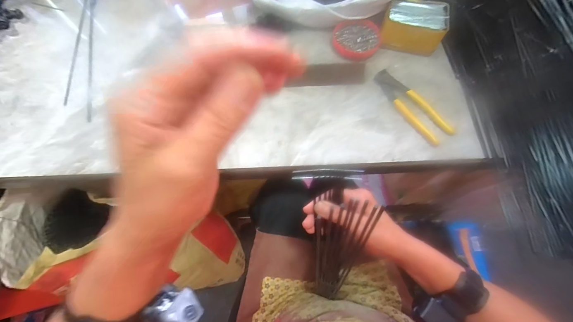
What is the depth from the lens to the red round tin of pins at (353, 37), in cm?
48.0
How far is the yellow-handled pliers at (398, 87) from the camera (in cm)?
43.1
